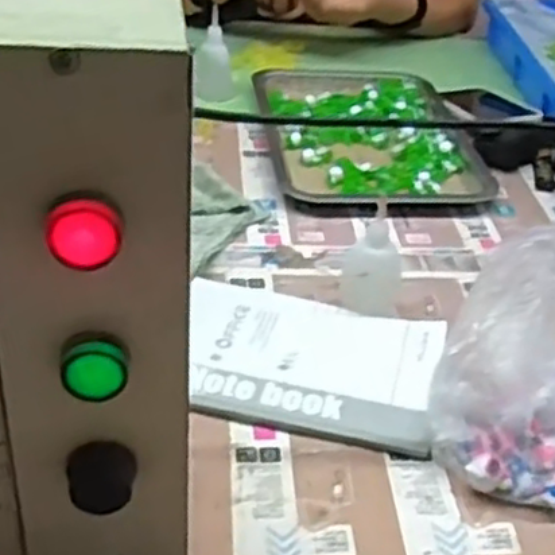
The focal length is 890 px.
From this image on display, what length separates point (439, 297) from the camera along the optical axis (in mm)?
703

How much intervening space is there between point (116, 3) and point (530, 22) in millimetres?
890

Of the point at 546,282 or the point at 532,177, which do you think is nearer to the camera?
the point at 546,282

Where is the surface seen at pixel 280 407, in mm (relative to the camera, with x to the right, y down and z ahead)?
(2, 84, 572)

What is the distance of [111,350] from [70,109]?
10.5cm

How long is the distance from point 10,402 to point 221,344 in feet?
0.766

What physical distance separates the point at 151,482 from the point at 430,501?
178 millimetres

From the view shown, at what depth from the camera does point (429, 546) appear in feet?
1.618

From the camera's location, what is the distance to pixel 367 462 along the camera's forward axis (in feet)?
1.790

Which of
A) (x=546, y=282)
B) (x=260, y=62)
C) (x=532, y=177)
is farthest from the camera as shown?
(x=260, y=62)

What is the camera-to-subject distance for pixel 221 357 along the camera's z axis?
0.603 m

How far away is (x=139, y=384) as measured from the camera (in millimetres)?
400

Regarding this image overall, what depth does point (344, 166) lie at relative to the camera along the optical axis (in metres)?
0.846

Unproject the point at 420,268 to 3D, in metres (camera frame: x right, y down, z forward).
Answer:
(0.119, -0.007, 0.734)

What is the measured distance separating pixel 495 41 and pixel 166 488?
2.816ft

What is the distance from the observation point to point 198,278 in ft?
2.244

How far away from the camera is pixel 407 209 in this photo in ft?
2.657

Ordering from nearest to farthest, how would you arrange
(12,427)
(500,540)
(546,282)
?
(12,427) < (500,540) < (546,282)

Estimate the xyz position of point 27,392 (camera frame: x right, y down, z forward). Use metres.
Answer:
(-0.109, 0.051, 0.396)

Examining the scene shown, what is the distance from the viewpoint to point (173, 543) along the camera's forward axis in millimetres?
455

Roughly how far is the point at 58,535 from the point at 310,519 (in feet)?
0.469

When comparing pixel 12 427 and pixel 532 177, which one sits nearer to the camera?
pixel 12 427
